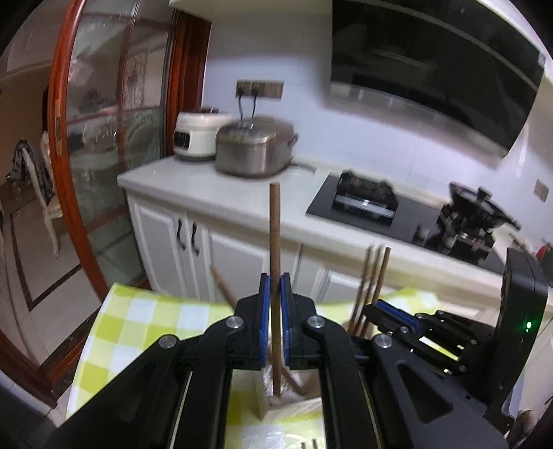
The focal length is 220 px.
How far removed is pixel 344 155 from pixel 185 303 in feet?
2.939

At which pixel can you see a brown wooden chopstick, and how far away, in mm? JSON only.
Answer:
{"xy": [275, 235], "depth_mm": 122}

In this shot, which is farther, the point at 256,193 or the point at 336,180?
the point at 336,180

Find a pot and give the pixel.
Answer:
(477, 206)

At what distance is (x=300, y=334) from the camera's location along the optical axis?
0.246 ft

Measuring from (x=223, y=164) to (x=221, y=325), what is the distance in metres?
0.746

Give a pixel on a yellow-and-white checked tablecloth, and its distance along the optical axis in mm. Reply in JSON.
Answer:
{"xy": [135, 333], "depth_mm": 297}

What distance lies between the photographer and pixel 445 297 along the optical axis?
1.500 ft

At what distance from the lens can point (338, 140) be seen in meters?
0.931

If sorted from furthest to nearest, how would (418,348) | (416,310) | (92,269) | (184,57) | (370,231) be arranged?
(184,57) → (92,269) → (370,231) → (416,310) → (418,348)

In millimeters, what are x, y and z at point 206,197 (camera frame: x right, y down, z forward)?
(-204, -79, 605)

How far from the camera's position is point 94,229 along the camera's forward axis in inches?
30.53

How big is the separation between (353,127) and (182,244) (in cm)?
87.5

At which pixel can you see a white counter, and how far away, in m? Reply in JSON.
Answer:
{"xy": [213, 192], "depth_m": 0.644}

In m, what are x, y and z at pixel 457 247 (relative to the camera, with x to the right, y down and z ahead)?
(0.580, 0.071, 0.511)

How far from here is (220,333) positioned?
0.238 feet

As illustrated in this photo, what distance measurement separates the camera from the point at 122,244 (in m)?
0.997

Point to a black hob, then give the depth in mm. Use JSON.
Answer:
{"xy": [364, 203], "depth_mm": 662}

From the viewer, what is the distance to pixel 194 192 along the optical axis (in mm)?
627

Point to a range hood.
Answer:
(434, 73)

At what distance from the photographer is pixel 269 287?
11.2 centimetres

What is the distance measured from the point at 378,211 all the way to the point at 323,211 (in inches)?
7.71

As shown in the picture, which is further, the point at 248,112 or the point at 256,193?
the point at 248,112
